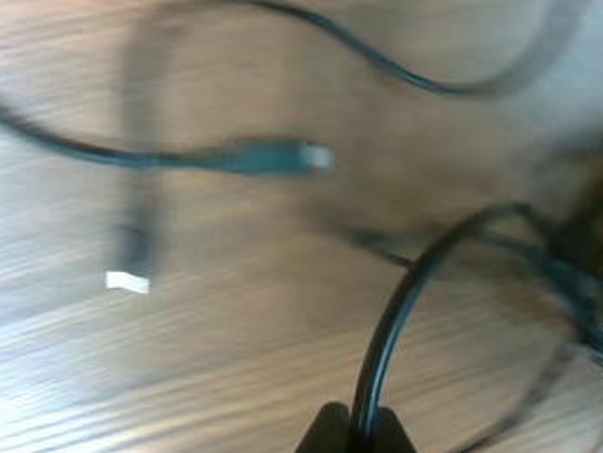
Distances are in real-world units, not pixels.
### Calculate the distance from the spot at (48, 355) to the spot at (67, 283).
about 1.1 inches

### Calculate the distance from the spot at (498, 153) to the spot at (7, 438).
about 8.2 inches

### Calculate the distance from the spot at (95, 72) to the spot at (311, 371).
about 5.2 inches

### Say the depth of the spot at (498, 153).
about 8.6 inches

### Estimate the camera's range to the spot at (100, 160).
about 7.6 inches

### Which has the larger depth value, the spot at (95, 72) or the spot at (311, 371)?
the spot at (311, 371)

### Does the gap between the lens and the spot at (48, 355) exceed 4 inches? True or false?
true

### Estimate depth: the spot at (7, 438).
about 8.3 inches

